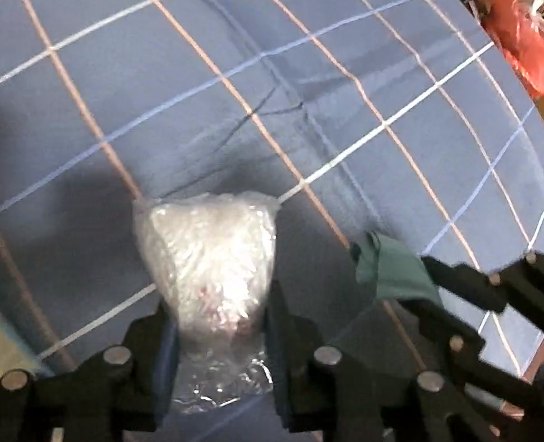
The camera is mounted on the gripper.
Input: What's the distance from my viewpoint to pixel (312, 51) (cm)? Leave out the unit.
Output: 24.4
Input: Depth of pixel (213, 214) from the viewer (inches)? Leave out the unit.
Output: 4.1
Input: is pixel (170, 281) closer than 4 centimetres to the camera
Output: no
